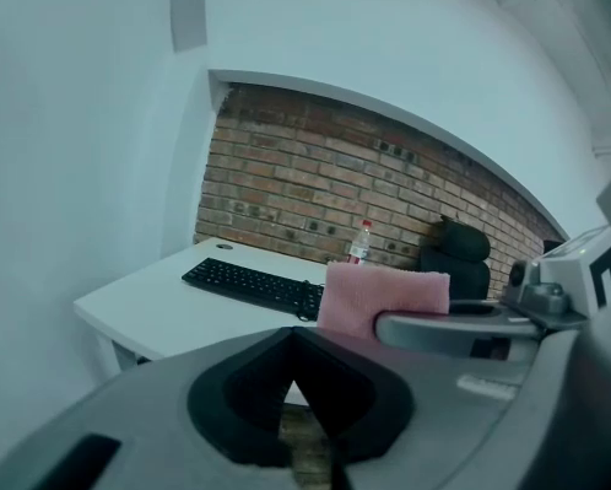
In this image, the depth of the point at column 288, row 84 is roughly 568 mm.
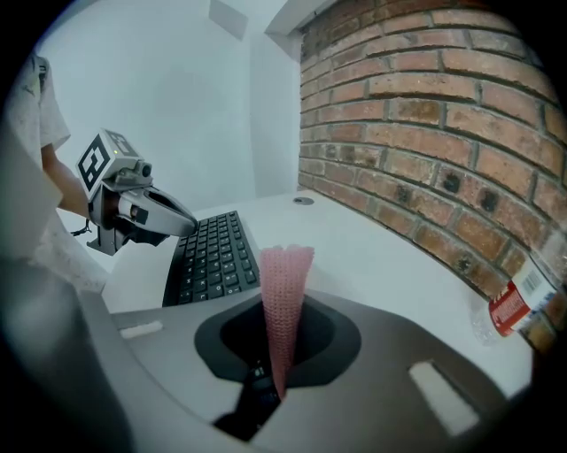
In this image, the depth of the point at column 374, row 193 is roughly 292 mm.
